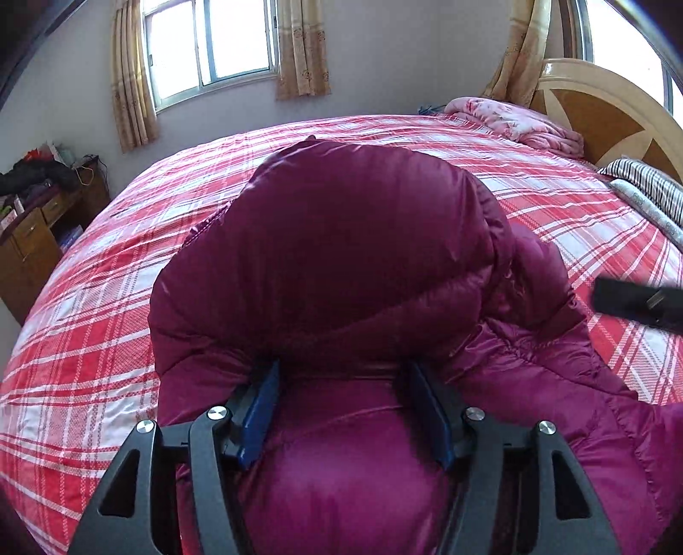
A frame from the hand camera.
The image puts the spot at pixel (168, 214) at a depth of 35.8 centimetres.
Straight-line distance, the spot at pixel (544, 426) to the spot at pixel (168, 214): 50.1 centimetres.
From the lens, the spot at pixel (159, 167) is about 73.3 centimetres away.
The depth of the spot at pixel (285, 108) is 151.2 centimetres.
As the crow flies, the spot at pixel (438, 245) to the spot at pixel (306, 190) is 5.8 centimetres.
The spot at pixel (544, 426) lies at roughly 5.8 centimetres from the camera.
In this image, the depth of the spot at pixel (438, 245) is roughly 10.1 centimetres.
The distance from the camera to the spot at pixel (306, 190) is 9.9 centimetres.
